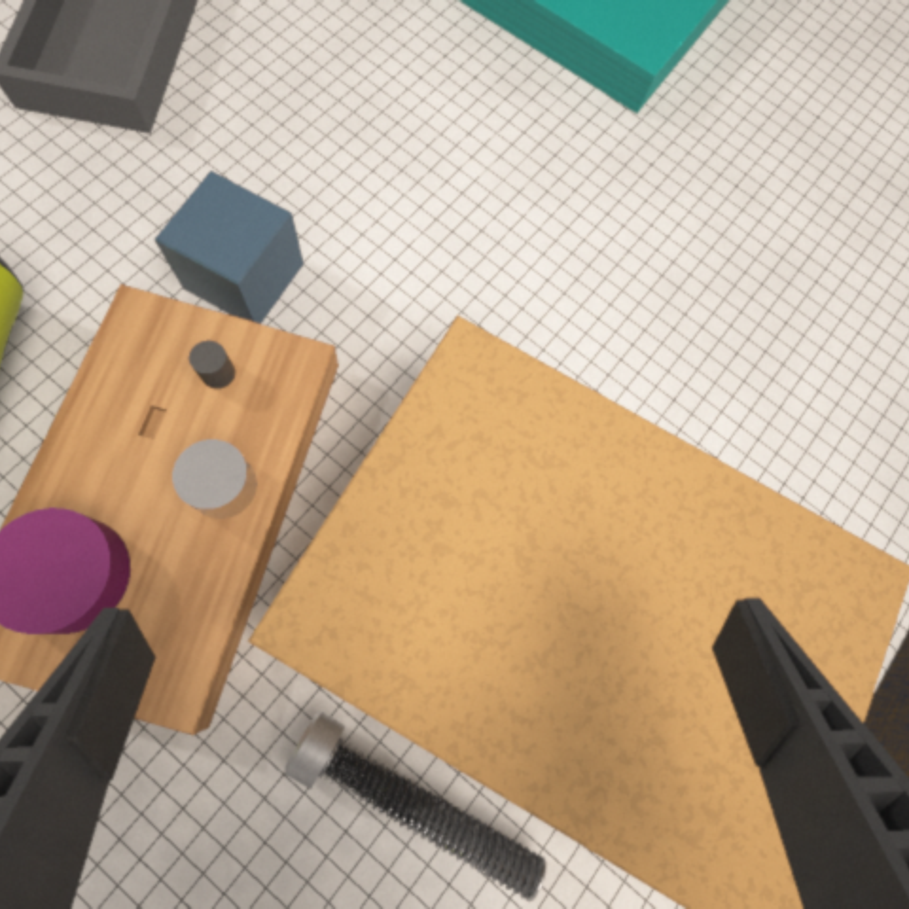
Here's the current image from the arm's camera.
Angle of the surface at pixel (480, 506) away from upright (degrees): 90
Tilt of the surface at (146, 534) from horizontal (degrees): 0
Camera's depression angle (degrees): 73
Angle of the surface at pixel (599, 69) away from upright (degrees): 0
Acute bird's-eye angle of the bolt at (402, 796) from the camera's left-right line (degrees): 28
